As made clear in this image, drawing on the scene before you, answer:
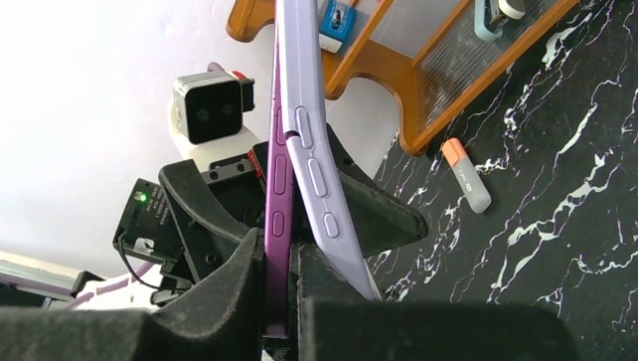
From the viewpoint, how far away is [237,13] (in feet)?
1.894

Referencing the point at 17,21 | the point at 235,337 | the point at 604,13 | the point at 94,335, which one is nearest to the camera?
the point at 94,335

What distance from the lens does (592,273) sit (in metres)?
0.315

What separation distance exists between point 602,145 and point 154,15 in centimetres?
58.4

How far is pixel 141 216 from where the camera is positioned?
1.034ft

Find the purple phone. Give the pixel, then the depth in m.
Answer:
(276, 177), 0.133 m

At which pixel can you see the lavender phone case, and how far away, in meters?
(305, 73), 0.124 meters

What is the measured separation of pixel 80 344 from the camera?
31 millimetres

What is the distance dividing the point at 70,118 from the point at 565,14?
67.8 cm

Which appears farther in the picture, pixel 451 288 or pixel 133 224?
pixel 451 288

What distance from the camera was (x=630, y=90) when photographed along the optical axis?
1.106ft

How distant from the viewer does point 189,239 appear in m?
0.247

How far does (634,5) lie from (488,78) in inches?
5.61

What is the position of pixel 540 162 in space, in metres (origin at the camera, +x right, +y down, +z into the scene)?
(0.201, -0.016, 0.399)

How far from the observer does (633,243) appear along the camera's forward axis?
296mm

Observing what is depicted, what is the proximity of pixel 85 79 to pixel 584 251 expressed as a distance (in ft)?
2.202

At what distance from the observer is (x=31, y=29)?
0.604 meters

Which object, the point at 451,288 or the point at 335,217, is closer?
the point at 335,217

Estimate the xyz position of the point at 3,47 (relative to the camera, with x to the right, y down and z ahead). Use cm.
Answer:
(-46.1, -19.4, 60.8)
